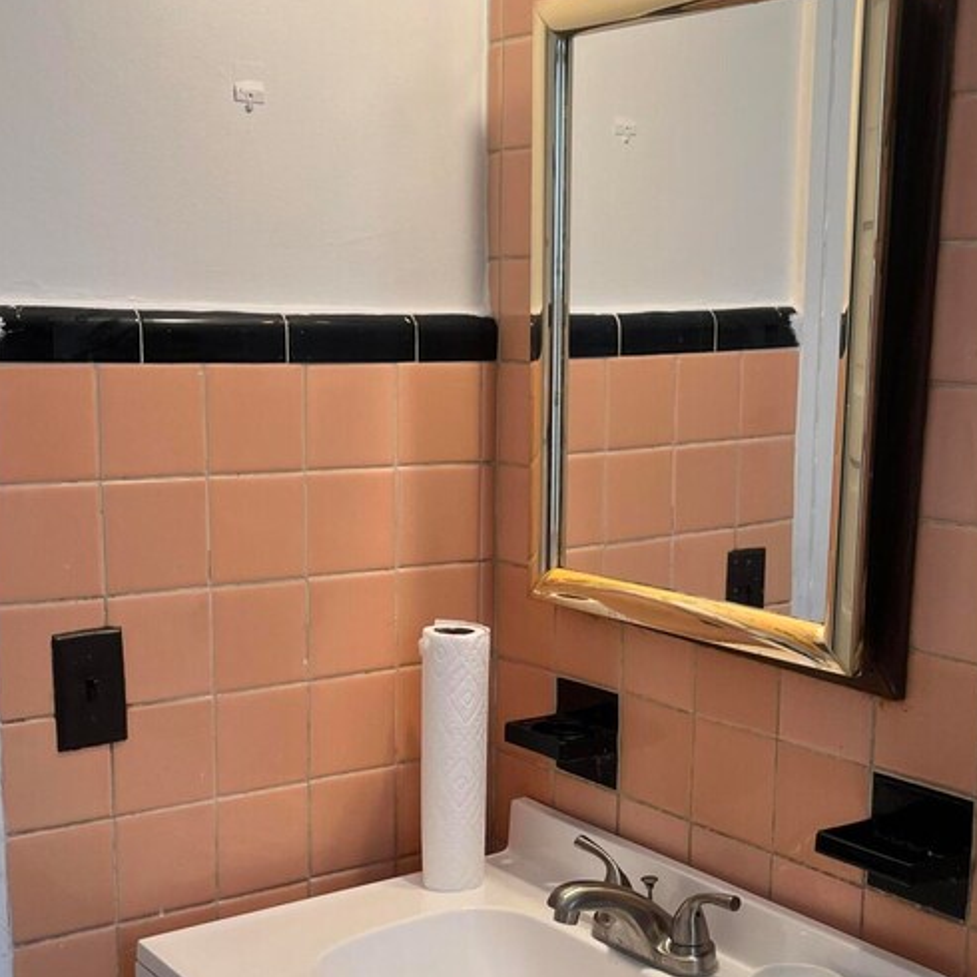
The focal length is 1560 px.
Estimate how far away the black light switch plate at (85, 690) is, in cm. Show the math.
Endpoints: (85, 629), (93, 749)
Physical span ≈ 11.4 cm
Span in pixels = √((93 - 85)² + (749 - 629)²) = 120 px
Distance = focal length · physical span / span in pixels = 1560 · 11.4 / 120 = 148.2 cm
